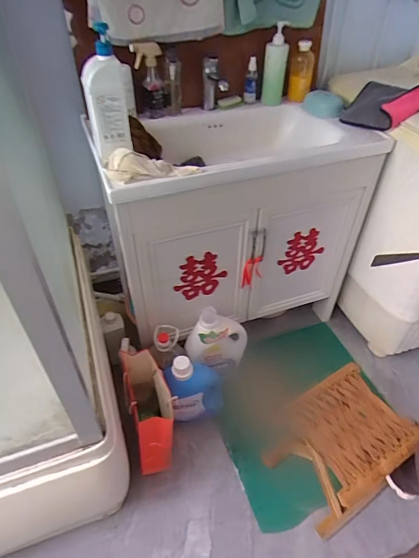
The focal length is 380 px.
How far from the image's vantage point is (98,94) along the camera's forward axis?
2.950 feet

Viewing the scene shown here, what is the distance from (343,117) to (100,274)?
1085 mm

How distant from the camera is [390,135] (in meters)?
1.066

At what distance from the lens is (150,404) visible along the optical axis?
1188 mm

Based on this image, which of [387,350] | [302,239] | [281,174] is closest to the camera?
[281,174]

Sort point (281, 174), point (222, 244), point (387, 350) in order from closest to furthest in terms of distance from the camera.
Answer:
point (281, 174) → point (222, 244) → point (387, 350)

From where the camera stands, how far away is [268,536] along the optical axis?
3.423 feet

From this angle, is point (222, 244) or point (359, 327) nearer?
point (222, 244)

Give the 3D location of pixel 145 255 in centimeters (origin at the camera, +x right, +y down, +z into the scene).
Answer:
(-17.8, -6.5, 105.4)

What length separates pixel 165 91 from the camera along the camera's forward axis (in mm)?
1165

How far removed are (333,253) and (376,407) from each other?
20.91 inches

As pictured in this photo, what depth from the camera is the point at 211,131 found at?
122.5cm

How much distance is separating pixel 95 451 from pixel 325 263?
953 mm

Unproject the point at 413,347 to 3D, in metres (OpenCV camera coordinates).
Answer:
(0.763, 0.257, 1.422)

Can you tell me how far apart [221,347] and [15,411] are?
0.702 metres

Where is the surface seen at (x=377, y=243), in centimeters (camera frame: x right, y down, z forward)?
(49.9, -10.5, 112.8)

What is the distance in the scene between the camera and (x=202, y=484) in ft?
3.732

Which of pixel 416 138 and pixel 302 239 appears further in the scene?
pixel 302 239

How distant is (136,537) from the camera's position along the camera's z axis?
1.033 m

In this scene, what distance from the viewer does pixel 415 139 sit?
105.9cm

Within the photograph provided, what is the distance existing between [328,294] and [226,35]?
93.8cm

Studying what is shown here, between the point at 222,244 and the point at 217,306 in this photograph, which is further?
the point at 217,306

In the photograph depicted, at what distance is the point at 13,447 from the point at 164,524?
1.892 feet
